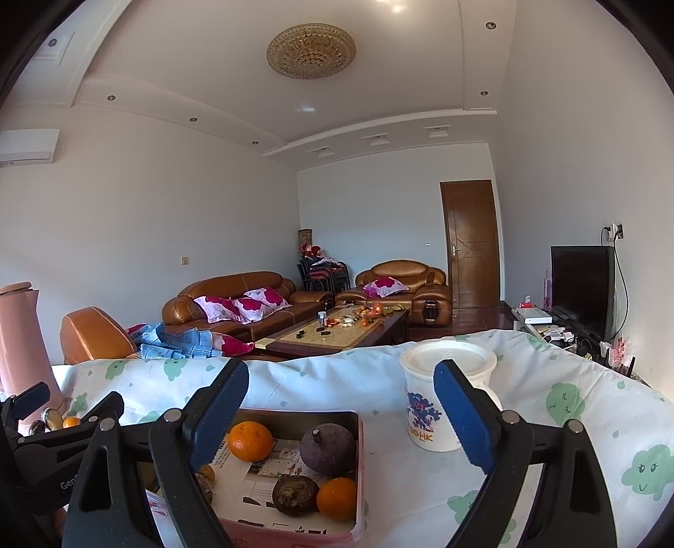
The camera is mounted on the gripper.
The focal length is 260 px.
How far does the camera sit from the surface at x=453, y=190?
(1) 1009 centimeters
(2) 618 centimeters
(3) 232 centimeters
(4) 378 centimeters
Answer: 4
Give me the depth of the surface at x=458, y=240.
(1) 210 centimeters
(2) 114 centimeters
(3) 388 centimeters
(4) 62 centimeters
Answer: 3
How far into the scene is the surface at x=327, y=200, counting from the camera?
(1) 986 centimeters
(2) 2125 centimeters
(3) 458 centimeters
Answer: 3
Give the depth of the surface at x=353, y=294 relative to the camera.
(1) 79 centimeters
(2) 38 centimeters
(3) 168 centimeters
(4) 354 centimeters
Answer: 4
